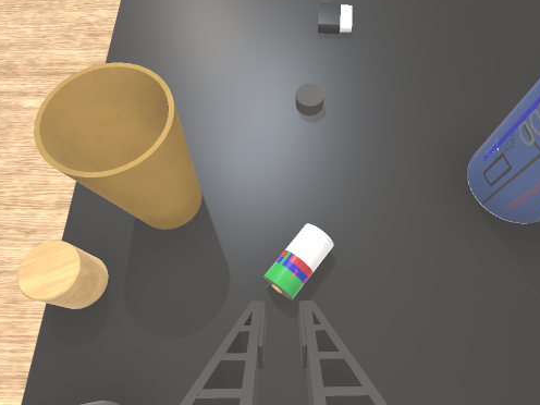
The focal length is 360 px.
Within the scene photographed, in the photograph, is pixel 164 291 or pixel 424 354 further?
pixel 164 291

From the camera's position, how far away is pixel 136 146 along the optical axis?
274 millimetres

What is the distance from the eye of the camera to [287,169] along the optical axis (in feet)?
1.008

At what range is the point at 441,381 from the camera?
0.235m

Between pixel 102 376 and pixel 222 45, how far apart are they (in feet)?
1.000

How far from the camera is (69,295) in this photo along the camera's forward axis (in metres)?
0.243

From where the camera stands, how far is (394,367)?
0.789 ft

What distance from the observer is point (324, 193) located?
296 mm

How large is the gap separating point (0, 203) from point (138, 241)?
134.9 centimetres

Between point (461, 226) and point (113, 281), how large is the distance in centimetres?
27.0

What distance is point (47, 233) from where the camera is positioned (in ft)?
4.207

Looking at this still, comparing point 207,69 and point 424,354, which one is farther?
point 207,69

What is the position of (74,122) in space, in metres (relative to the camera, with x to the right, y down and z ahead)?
(-0.117, -0.048, 0.228)

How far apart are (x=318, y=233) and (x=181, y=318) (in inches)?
4.57

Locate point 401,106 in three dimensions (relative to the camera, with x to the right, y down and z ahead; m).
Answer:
(0.119, -0.087, 0.326)

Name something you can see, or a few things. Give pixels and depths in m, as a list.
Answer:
- cap [309, 99]: 0.318 m
- battery [298, 260]: 0.249 m
- cup [115, 134]: 0.257 m

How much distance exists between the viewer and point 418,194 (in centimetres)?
29.0
